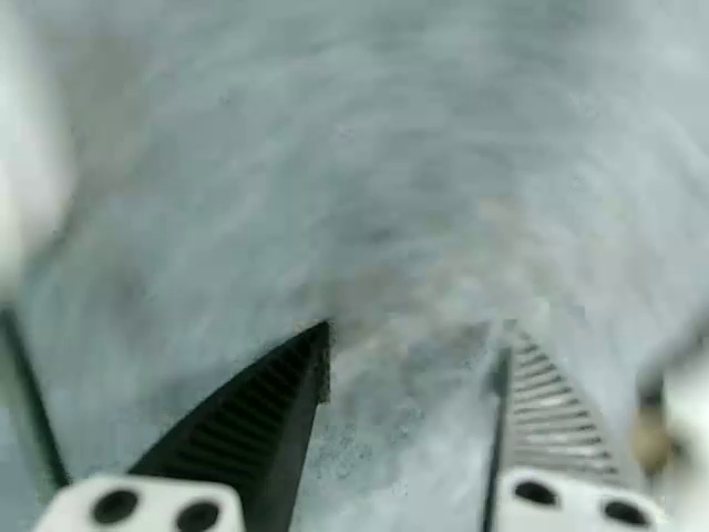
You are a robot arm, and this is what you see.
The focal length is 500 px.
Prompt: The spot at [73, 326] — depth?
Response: 11.6 centimeters.

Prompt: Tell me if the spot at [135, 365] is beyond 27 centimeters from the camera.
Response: No.

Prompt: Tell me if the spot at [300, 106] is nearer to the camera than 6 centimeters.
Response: No.

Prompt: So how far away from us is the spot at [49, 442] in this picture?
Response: 12.6 centimeters.

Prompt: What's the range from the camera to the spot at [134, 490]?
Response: 7.2 centimeters.

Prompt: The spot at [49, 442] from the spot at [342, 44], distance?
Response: 11.8 centimeters.

